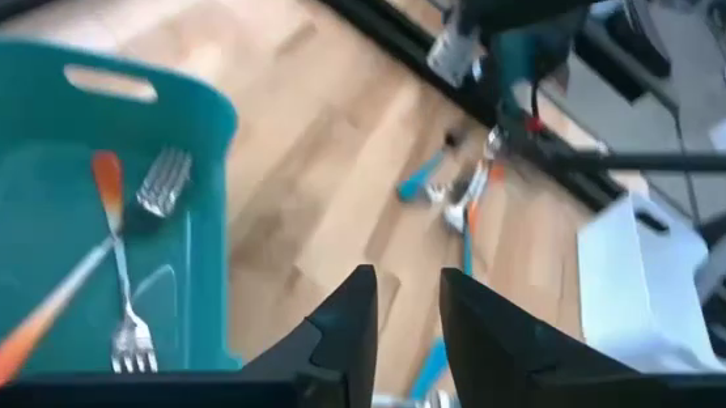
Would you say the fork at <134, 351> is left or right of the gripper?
left
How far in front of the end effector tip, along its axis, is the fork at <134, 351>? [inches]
4.1 inches
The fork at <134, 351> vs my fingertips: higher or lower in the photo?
lower
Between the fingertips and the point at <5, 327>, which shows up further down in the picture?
the point at <5, 327>
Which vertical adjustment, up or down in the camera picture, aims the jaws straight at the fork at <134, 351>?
down
